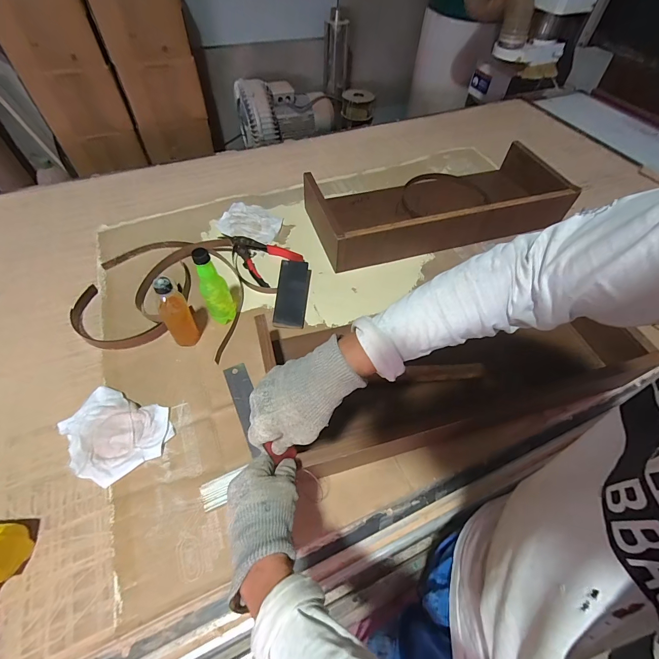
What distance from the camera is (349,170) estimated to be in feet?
3.74

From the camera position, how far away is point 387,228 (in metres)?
0.81

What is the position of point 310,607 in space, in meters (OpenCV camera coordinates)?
(-0.016, 0.234, 0.285)

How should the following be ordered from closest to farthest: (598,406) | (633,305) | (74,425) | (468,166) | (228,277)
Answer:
(633,305) → (74,425) → (598,406) → (228,277) → (468,166)

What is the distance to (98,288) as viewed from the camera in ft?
2.66

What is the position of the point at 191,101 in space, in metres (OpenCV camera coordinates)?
(-0.669, -1.105, 1.635)

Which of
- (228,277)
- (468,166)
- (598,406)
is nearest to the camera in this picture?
(598,406)

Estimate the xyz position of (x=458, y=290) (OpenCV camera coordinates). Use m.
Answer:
(0.133, -0.040, 0.349)

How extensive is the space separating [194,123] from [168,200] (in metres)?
0.95

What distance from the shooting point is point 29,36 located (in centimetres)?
124.8

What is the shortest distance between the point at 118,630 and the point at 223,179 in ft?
3.60

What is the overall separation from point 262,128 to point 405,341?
1726 millimetres

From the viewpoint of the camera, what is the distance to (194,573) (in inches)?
19.71

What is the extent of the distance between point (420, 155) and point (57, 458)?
1.30 m

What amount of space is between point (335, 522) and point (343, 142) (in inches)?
47.71

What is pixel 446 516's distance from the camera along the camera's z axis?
59.2 centimetres

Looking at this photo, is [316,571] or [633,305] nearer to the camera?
[633,305]

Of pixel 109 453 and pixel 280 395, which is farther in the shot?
pixel 109 453

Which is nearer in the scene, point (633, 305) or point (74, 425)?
point (633, 305)

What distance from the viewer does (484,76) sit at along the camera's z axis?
168.6cm

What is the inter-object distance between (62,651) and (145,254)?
0.76 meters

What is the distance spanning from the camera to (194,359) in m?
0.71

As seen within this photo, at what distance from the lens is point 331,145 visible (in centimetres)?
123.2
